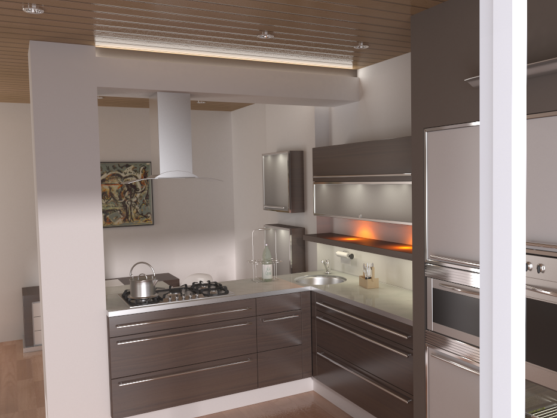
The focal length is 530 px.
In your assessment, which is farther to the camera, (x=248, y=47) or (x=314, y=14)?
(x=248, y=47)

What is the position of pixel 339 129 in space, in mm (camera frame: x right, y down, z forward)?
(558, -725, 4832)

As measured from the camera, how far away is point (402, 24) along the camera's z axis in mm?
3225

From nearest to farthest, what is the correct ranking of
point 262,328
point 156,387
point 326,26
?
point 326,26 < point 156,387 < point 262,328

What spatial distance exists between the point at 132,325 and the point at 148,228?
3187 mm

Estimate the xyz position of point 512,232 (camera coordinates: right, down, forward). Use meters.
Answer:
(0.23, 0.02, 0.52)

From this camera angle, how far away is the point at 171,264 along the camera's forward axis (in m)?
6.86

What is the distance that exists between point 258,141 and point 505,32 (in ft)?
19.5

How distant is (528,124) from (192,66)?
7.83 ft

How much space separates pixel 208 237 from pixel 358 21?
4448mm

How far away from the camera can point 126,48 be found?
365cm

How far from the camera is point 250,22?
3.11m

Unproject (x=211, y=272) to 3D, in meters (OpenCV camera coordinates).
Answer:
(-0.90, 0.85, 7.12)

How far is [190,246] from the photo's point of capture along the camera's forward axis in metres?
6.97

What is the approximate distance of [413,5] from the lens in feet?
9.37

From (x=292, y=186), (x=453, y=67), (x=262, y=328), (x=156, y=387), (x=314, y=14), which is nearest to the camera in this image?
(x=453, y=67)

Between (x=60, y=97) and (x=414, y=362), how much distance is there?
110 inches

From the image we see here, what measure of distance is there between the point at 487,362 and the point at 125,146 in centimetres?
641

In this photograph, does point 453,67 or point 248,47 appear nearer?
point 453,67

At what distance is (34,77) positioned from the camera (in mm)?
3404

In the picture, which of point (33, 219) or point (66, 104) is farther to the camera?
point (33, 219)

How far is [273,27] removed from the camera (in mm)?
3214

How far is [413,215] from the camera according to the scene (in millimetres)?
3105
